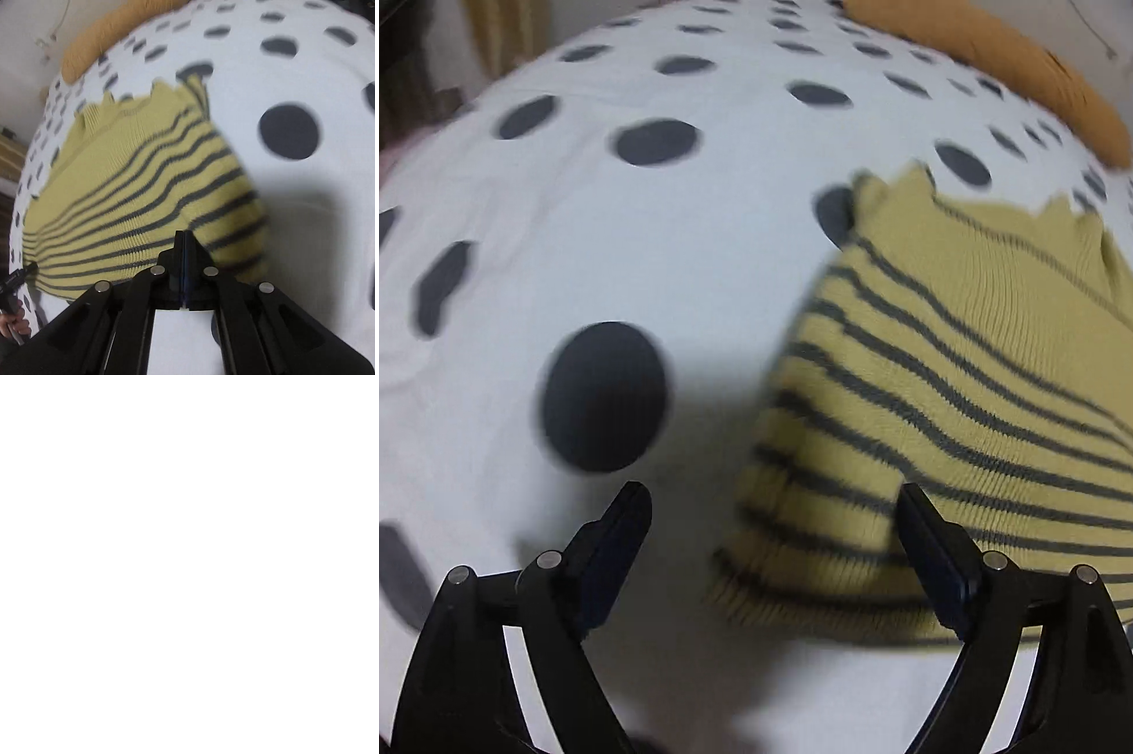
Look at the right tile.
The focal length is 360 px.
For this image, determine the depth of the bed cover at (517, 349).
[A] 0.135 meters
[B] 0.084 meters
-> A
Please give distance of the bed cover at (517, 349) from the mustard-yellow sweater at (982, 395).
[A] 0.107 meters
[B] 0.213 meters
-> B
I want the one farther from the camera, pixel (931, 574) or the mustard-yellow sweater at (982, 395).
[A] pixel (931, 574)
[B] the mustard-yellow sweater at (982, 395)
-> B
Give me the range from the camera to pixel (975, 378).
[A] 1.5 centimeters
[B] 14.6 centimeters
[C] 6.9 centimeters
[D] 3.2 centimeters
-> B
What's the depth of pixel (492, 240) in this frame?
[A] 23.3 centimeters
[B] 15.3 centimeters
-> B
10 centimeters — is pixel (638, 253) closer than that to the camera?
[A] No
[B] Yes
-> A
